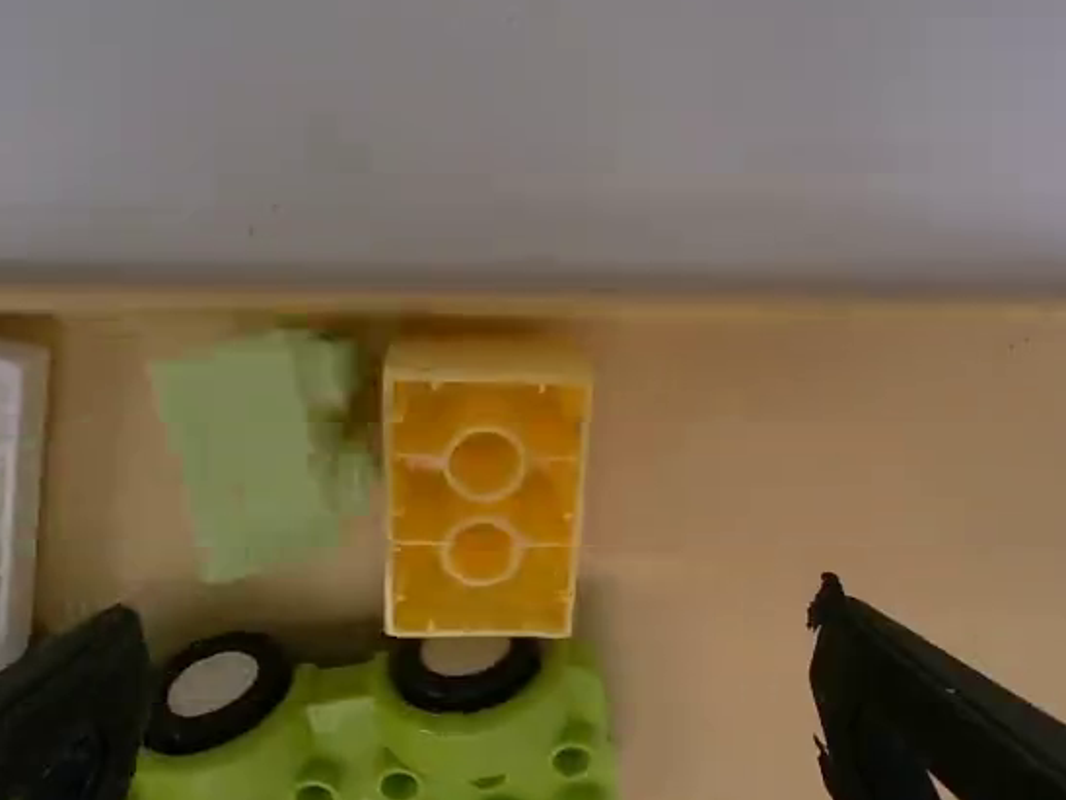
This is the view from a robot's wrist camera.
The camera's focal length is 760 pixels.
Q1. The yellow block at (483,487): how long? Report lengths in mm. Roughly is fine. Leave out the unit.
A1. 50

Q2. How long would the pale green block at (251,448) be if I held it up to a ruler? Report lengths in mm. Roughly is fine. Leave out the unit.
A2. 41

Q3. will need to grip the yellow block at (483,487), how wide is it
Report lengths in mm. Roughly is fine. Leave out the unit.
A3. 32

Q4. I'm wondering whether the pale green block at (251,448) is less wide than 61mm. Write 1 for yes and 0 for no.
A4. 1

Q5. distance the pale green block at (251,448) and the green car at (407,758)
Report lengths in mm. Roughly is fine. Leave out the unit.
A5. 64

